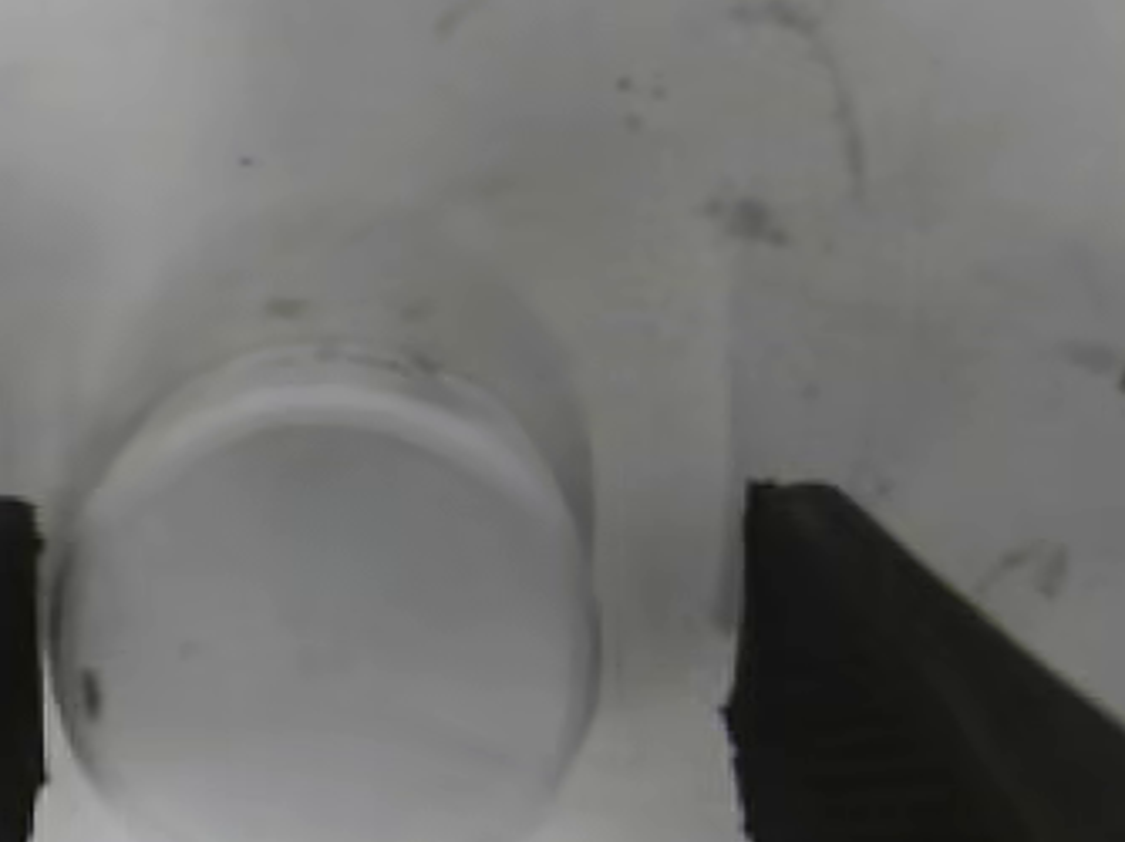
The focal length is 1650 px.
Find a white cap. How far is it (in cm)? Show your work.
Pixel: (325, 618)
Edges: (48, 618), (594, 618)
Size in the image = 594 - 48 = 546 px
Physical size ~ 3.7 cm
Depth = focal length * physical size / size in the image = 1650 * 3.7 / 546 = 11.2 cm
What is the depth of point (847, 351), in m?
0.117
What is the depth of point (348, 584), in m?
0.111
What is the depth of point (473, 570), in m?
0.111
